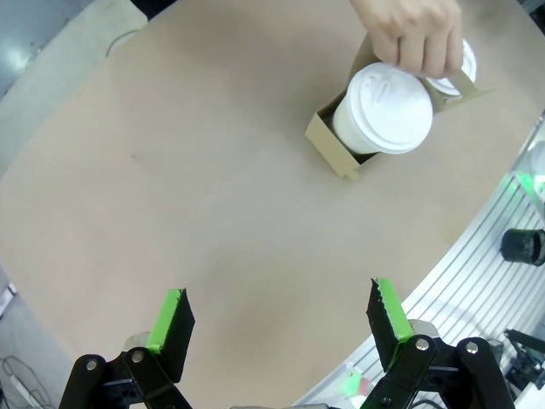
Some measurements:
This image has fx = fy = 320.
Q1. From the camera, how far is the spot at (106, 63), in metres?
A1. About 0.437 metres.

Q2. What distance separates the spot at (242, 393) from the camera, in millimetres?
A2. Approximately 422 millimetres.

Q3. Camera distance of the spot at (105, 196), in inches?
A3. 16.9 inches.

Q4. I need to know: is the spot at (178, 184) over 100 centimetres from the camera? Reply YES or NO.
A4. NO

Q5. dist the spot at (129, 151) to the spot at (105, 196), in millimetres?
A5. I get 76 millimetres.

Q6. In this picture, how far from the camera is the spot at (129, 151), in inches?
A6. I'd say 17.1 inches.

